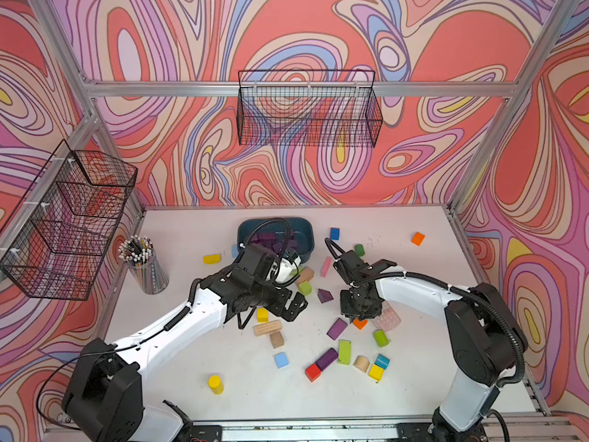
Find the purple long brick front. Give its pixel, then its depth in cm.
(330, 354), 86.1 cm
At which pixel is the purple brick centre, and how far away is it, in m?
(339, 326), 0.926 m
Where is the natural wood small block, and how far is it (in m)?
(277, 340), 0.884 m
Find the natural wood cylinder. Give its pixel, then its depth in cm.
(361, 362), 86.1 cm
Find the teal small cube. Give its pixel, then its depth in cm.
(383, 362), 84.5 cm
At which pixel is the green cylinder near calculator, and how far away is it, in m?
(379, 336), 0.892 m
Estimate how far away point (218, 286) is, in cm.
59.7
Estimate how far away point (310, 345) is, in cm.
89.7
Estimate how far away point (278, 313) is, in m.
0.723
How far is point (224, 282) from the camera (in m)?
0.596
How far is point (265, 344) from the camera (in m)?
0.901
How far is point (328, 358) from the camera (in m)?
0.853
